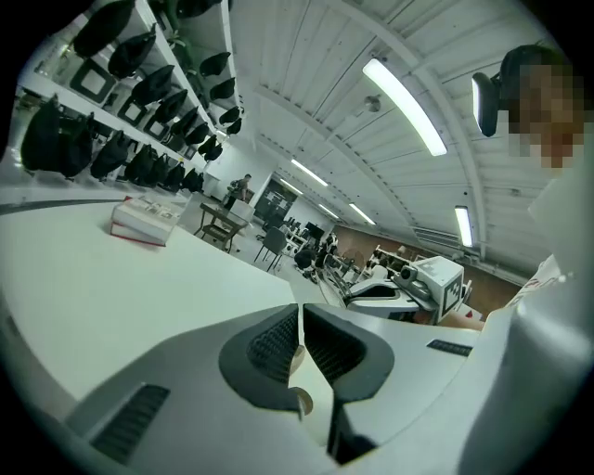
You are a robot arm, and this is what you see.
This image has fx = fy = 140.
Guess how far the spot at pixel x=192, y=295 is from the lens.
approx. 265 millimeters

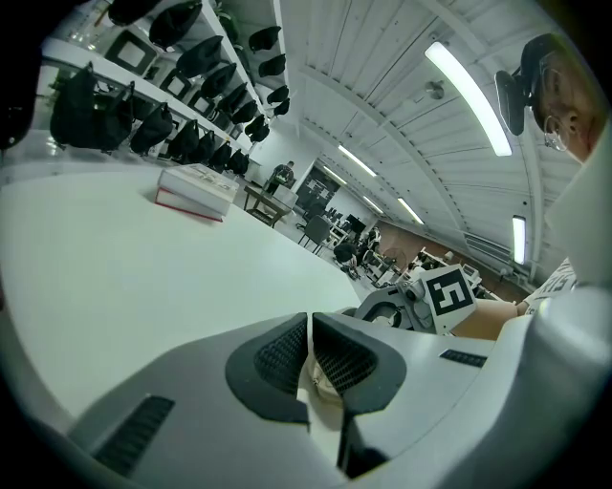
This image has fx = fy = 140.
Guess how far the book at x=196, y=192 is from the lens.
approx. 266 millimeters

